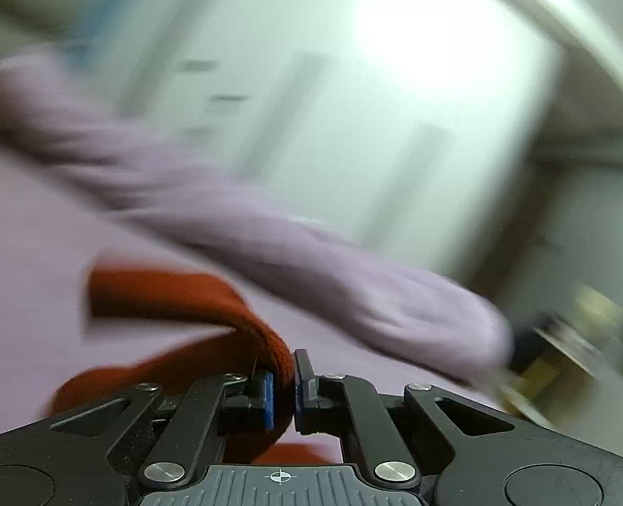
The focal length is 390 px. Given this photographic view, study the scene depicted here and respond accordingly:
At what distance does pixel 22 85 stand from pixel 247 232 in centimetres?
64.6

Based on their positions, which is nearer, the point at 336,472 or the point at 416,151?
the point at 336,472

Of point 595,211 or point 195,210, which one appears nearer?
point 195,210

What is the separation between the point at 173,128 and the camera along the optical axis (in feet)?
6.759

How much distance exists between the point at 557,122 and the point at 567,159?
399mm

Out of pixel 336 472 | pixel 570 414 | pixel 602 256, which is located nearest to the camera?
pixel 336 472

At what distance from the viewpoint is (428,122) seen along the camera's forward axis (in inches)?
84.58

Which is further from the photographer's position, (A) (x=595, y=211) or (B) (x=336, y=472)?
(A) (x=595, y=211)

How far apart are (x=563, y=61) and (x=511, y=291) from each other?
199.2 centimetres

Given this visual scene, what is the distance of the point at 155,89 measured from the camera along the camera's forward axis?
78.79 inches

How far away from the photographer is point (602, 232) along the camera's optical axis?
2363mm

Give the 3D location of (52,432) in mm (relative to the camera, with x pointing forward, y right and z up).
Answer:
(62, -53, -37)

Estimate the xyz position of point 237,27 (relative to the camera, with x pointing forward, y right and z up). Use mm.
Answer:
(1959, -402, 1304)

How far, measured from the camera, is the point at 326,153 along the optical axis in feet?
7.105

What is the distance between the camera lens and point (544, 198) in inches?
130.09

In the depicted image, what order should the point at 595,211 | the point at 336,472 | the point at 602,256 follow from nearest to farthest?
the point at 336,472 → the point at 602,256 → the point at 595,211

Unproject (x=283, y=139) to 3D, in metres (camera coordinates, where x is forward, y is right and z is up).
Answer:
(2.130, -0.150, 0.638)

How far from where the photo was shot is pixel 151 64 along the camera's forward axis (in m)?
1.966

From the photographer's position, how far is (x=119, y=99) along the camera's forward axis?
1.995 m

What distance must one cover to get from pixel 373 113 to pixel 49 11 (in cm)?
173.5

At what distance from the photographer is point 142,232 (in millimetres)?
799

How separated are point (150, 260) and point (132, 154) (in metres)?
0.291

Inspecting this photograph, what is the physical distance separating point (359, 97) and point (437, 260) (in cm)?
107.5
